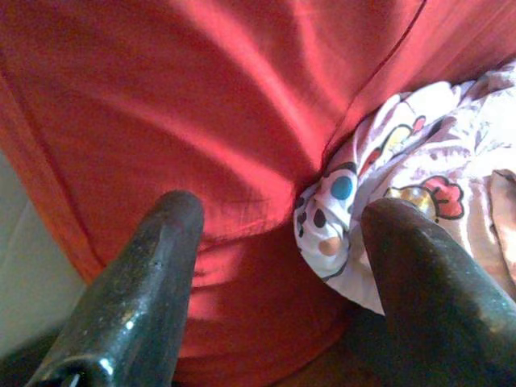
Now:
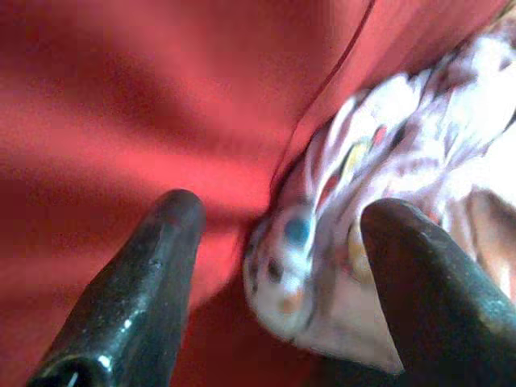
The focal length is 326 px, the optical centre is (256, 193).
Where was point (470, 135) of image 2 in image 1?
[499, 134]
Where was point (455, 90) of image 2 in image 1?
[491, 94]
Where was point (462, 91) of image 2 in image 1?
[498, 95]
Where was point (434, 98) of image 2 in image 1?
[472, 101]
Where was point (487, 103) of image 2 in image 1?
out of view
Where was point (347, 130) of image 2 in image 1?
[390, 117]
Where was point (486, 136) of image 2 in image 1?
out of view
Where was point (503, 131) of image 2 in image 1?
out of view
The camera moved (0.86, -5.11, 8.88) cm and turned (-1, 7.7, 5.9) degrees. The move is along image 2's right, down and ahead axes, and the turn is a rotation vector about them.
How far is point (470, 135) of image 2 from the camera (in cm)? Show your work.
Same point in image 1: (499, 134)
Lens distortion: too large to triangulate
Estimated depth ~ 36.4 cm
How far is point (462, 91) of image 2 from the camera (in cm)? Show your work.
Same point in image 1: (498, 95)
Lens distortion: too large to triangulate
Estimated depth ~ 40.0 cm
